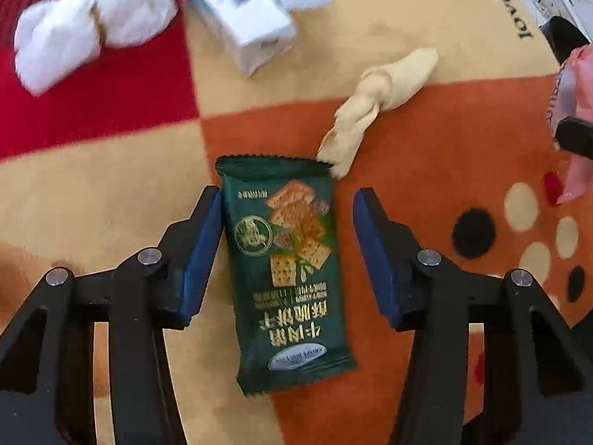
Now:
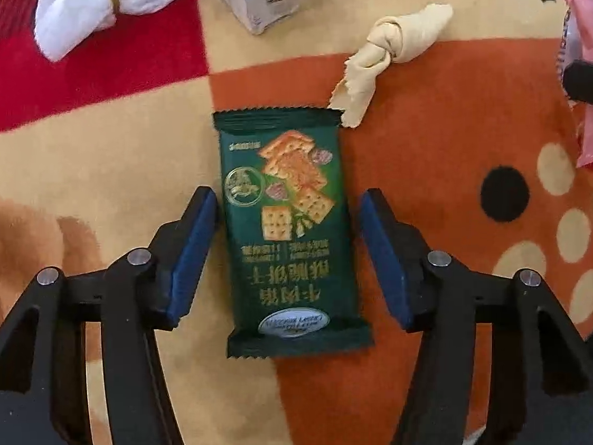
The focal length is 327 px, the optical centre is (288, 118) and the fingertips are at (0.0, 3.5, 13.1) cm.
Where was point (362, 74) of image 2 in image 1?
[352, 127]
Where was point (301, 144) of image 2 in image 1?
[304, 194]
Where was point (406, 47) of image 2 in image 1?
[394, 97]
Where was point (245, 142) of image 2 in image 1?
[252, 191]
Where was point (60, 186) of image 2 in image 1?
[52, 228]
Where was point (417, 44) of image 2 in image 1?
[405, 93]
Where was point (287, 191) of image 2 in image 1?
[292, 240]
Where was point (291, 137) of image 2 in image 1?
[294, 187]
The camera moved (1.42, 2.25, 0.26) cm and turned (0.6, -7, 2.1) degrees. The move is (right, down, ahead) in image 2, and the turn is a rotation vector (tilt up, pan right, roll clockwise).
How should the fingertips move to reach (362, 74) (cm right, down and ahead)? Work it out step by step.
In image 1: (352, 127)
Lens distortion: small
Corrected for the turn = (352, 127) rotated by (-0.6, 7, -2.1) degrees = (395, 128)
Shift in y = 128 - 74 = 54 px
Pixels from centre = 128 - 118 = 10 px
Depth = (focal length * move down - pixels from centre * move ahead) / shift = (327 * 2.25 - 10 * 0.26) / 54 = (735.75 - 2.6) / 54 = 733.15 / 54 = 13.6 cm
Right of the camera = (x - centre x) * depth / focal length = (362 - 288) * 13.6 / 327 = 3.1 cm
Down from the camera = (y - centre y) * depth / focal length = (74 - 118) * 13.6 / 327 = -1.8 cm
From the fingertips = (right, down, depth) - fingertips = (3.1, -1.8, 13.6) - (0.0, 3.5, 13.1) = (3.1, -5.3, 0.5) cm
Between the fingers? no
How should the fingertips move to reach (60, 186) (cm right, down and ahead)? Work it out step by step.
In image 1: (52, 228)
Lens distortion: too large to triangulate
Depth: about 11.6 cm
Right of the camera: about -10.0 cm
Down from the camera: about 3.0 cm
From the fingertips = (right, down, depth) - fingertips = (-10.0, 3.0, 11.6) - (0.0, 3.5, 13.1) = (-10.0, -0.5, -1.5) cm
Between the fingers? no
